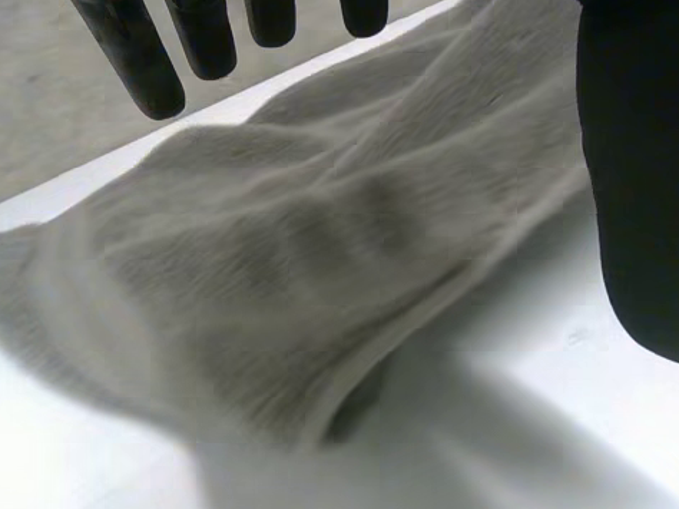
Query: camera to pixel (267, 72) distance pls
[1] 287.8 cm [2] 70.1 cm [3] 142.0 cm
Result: 2
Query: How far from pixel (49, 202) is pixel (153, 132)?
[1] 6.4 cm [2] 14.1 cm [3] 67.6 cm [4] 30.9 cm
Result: 2
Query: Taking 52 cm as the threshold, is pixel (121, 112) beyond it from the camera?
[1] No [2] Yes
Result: 2
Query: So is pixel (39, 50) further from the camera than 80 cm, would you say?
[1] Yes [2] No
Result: 2
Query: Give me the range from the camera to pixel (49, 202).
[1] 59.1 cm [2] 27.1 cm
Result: 1
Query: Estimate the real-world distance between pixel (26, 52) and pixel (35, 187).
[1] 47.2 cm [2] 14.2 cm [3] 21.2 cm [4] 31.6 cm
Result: 2
